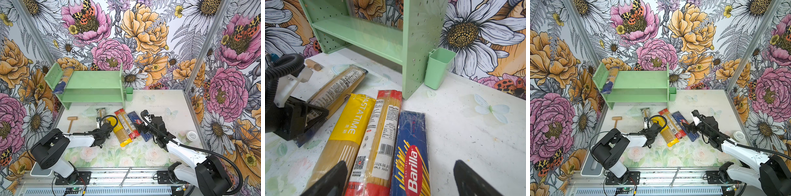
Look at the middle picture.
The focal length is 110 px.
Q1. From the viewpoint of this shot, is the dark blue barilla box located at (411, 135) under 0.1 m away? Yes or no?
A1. no

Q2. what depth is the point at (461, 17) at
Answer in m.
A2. 0.381 m

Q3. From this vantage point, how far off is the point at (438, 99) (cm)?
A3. 36.4 cm

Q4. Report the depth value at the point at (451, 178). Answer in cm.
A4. 21.4 cm

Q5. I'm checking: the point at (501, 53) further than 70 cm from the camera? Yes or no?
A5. no

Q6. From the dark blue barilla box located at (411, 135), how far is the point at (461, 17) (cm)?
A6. 41.5 cm

